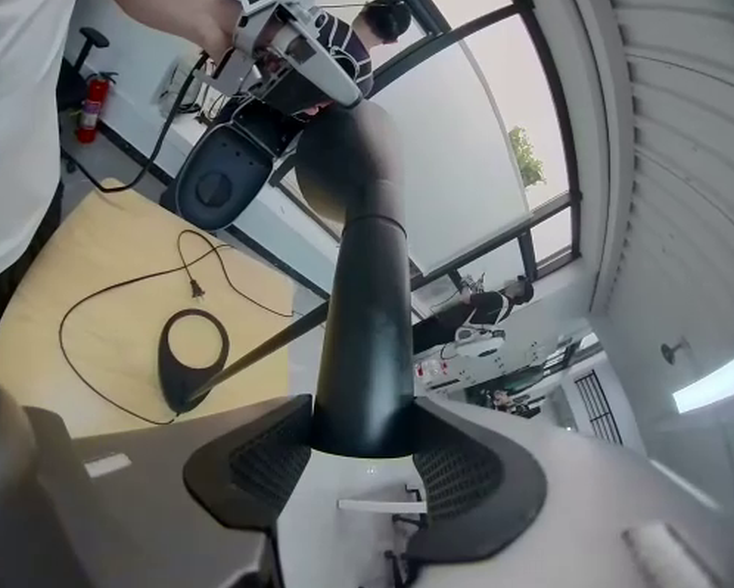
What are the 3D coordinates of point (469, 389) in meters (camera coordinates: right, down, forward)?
(1.773, 1.660, 3.503)

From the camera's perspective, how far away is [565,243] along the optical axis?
2.095m

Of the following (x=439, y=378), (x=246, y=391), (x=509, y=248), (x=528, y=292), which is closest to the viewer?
(x=246, y=391)

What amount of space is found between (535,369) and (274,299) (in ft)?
13.451

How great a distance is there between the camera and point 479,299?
1834 millimetres

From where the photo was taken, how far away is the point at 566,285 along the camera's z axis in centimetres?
207.1

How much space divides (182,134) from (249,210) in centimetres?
65.3

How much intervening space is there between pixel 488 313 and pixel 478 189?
1.042 metres

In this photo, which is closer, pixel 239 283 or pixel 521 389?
pixel 239 283

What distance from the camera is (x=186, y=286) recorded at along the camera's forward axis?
0.410 meters

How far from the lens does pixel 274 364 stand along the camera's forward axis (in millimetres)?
521

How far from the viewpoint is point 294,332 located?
0.156 metres

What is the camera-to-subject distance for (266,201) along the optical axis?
1.339m

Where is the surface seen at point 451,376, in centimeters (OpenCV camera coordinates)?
(105.1, 102.5, 258.3)

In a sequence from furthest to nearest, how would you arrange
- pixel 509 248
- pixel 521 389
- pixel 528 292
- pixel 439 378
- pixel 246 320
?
pixel 521 389, pixel 439 378, pixel 509 248, pixel 528 292, pixel 246 320

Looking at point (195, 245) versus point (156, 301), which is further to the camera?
point (195, 245)

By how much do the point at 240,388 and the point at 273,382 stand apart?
85mm

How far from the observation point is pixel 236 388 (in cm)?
41.5

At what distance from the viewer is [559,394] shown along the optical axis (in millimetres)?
5257

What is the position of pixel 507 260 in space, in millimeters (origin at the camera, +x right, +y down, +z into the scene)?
(1531, -363, 2180)

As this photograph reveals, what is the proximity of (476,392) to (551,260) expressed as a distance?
258.9 centimetres

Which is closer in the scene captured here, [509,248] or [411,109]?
[411,109]

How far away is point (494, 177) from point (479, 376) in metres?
2.373
